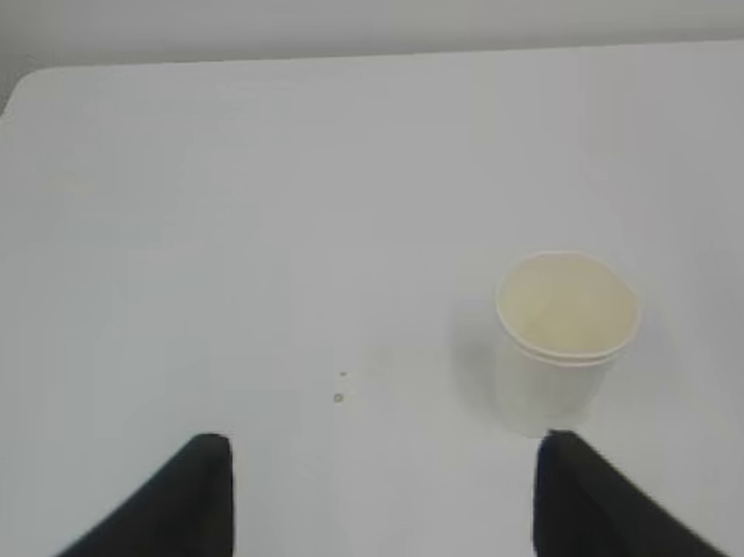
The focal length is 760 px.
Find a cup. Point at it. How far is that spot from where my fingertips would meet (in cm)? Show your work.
Where the fingertips would meet: at (385, 489), depth ≈ 12.0 cm
Cup: at (567, 311), depth ≈ 43.0 cm
Ahead = object depth − fingertip depth = 43.0 − 12.0 = 31.0 cm
Right of the fingertips ≈ 10.9 cm
Down from the fingertips ≈ -2.0 cm
Straight-line distance = √(ahead² + right² + down²) = √(31.0² + 10.9² + (-2.0)²) = 32.9 cm
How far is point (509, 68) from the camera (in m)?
0.683
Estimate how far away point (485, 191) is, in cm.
56.9
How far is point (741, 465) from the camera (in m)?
0.412
